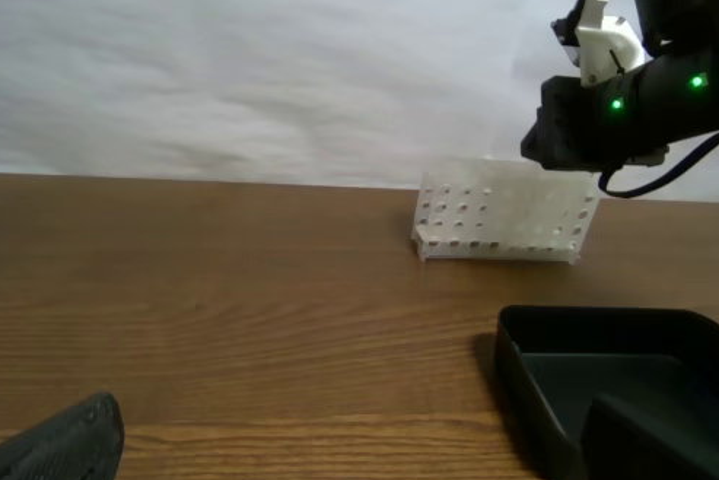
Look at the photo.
**For alignment with the tray at (651, 380), what lateral step should the arm take (mm)? Leave out the unit. Use signs: + is left.**
-223

**How much does the wrist need to advance for the fingertips to be even with the tray at (651, 380) (mm)? Leave out the unit.**
227

